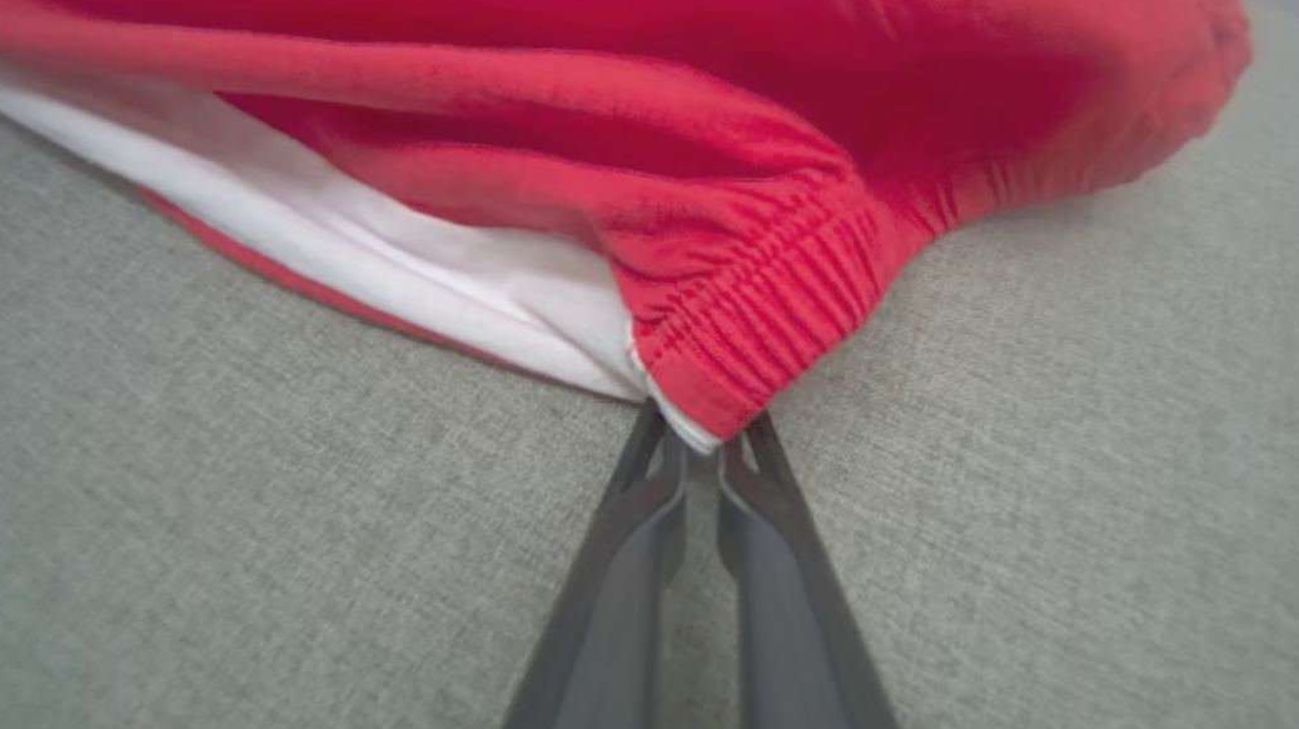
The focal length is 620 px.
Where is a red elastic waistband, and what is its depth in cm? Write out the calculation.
Pixel: (757, 316)
Opposite edges: (667, 394), (882, 209)
Size in pixels = √((882 - 667)² + (394 - 209)²) = 284 px
Physical size ≈ 4.4 cm
Distance = focal length · physical size / size in pixels = 620 · 4.4 / 284 = 9.6 cm
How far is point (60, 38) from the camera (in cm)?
10.5
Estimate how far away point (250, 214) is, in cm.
11.2
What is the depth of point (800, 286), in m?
0.09
